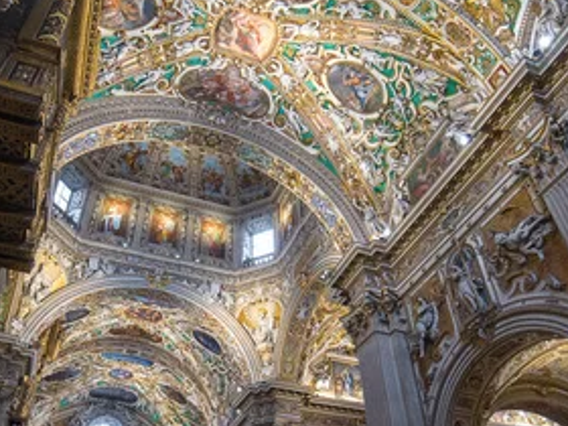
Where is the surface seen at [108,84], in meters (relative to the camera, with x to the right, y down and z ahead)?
(-3.52, -2.52, 11.15)

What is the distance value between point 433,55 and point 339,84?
2.03 metres

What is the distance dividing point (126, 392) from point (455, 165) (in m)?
18.8

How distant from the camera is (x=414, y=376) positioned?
9813 millimetres

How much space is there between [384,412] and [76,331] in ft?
37.9

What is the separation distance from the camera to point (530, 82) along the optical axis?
27.9 feet

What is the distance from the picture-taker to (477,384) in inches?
359

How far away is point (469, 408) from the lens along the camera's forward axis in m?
9.16

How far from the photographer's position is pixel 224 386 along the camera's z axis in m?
17.5

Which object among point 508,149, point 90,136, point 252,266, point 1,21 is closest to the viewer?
point 1,21

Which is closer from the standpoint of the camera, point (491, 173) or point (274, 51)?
point (491, 173)

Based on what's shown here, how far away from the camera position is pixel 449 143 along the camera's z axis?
10.5 meters

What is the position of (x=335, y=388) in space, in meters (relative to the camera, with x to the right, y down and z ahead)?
(1.53, 5.31, 16.30)

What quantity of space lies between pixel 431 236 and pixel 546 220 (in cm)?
269

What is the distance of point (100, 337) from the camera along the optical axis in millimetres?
18634

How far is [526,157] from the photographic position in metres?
8.42

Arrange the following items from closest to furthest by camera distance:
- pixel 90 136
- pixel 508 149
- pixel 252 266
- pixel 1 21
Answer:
pixel 1 21 < pixel 508 149 < pixel 90 136 < pixel 252 266

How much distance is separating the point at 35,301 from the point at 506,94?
11.9 meters

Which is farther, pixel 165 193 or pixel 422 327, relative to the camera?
pixel 165 193

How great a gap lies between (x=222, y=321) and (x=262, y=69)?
26.1 feet

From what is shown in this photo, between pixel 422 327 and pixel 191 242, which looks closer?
pixel 422 327

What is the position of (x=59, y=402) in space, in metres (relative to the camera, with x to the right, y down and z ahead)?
(-9.37, 7.90, 21.67)

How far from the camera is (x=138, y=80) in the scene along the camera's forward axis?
38.1 feet
